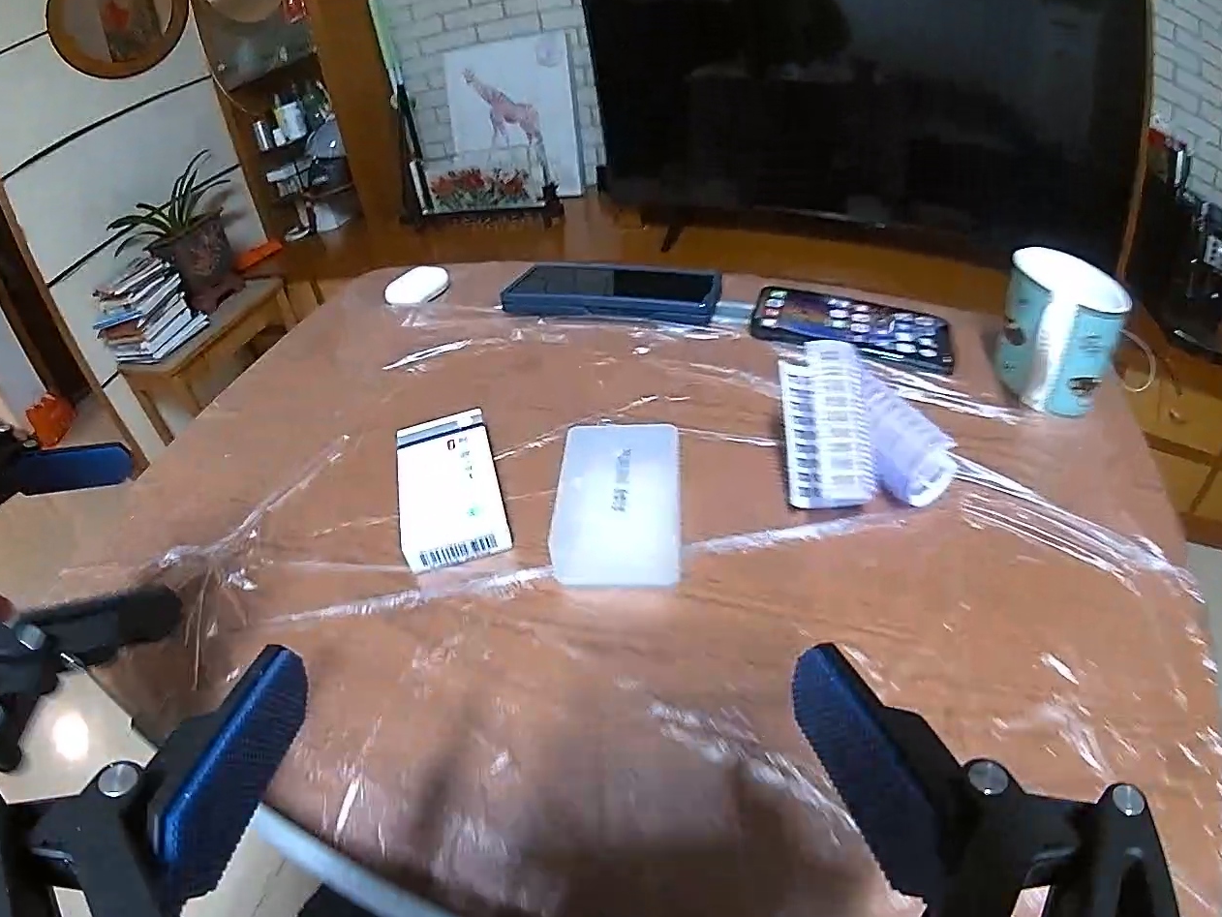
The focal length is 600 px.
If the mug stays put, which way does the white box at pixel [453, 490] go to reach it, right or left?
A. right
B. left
A. right
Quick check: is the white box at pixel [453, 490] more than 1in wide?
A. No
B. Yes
B. Yes
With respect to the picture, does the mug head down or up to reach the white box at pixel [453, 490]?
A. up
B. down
B. down
